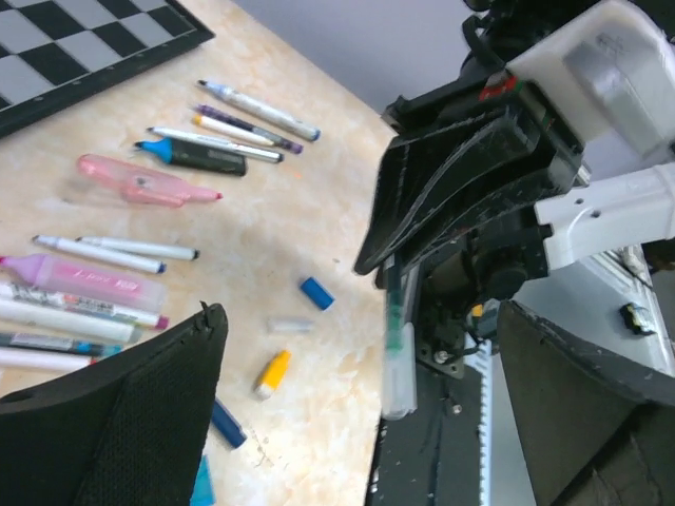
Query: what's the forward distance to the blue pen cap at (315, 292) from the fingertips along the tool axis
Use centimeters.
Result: 15.9
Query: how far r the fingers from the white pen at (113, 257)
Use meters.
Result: 0.254
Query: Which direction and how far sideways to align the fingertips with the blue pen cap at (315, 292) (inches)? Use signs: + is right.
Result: -1.8
